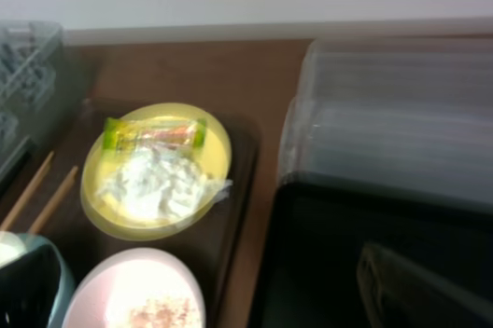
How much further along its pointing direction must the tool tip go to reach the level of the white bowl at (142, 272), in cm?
13.9 centimeters forward.
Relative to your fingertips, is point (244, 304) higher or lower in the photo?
In the photo, point (244, 304) appears lower than the fingertips.
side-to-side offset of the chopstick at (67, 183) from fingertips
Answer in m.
Looks like 0.178 meters left.
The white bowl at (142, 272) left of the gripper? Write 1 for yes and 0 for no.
1
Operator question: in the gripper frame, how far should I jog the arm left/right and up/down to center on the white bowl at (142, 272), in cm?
Aligning the claw with the white bowl at (142, 272) in the gripper's frame takes 5.7 centimeters left and 14.1 centimeters down.
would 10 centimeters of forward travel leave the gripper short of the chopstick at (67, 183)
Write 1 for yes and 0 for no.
1
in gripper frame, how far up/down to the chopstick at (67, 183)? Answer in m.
The gripper's vertical error to the chopstick at (67, 183), expressed in its own frame, is 0.121 meters down.
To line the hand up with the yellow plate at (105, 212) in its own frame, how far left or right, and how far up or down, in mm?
The sideways and vertical offset from the gripper's axis to the yellow plate at (105, 212) is 114 millimeters left and 130 millimeters down.
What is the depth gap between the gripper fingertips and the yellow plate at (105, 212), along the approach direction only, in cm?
Still 21.8 centimeters.
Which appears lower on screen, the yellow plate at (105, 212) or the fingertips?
The fingertips are lower in the shot.
